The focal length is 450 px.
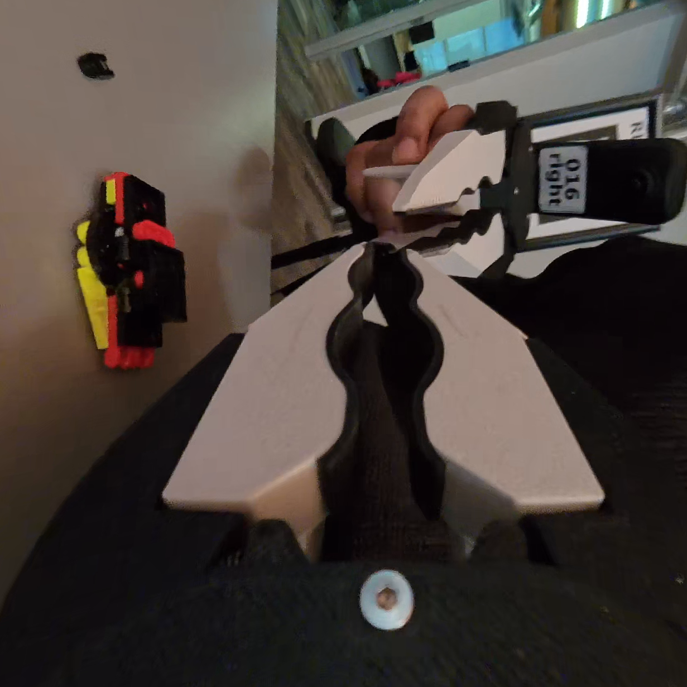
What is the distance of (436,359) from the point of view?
92 millimetres

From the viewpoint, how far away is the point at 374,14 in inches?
178.89

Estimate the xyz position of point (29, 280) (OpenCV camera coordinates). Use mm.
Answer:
(-85, -19, 134)

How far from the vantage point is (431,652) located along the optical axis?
0.162ft

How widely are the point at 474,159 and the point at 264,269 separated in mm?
145

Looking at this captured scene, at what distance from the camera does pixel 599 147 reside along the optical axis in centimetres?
22.4

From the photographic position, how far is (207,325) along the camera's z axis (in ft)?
0.689

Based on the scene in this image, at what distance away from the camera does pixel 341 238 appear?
580 millimetres

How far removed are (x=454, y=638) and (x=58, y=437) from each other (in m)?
0.121

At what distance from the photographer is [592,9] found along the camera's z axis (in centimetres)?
316.9

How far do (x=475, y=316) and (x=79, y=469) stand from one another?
116 millimetres

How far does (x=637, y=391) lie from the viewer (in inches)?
9.26

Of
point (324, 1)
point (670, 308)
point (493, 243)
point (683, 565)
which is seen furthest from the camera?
point (324, 1)

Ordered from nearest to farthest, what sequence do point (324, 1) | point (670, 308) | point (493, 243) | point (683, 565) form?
point (683, 565) < point (493, 243) < point (670, 308) < point (324, 1)

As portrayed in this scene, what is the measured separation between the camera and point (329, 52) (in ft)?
11.306

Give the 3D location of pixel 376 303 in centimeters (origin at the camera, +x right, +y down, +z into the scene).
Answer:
(1.3, -1.5, 16.0)

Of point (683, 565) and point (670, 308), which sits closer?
point (683, 565)

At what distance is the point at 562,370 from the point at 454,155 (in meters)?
0.119

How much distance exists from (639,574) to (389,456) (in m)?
0.180

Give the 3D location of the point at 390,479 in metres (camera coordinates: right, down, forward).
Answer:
(0.025, 0.063, 0.222)

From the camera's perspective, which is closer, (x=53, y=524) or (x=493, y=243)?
(x=53, y=524)

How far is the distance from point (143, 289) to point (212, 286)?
72 millimetres

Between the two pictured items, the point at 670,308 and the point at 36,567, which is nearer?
the point at 36,567
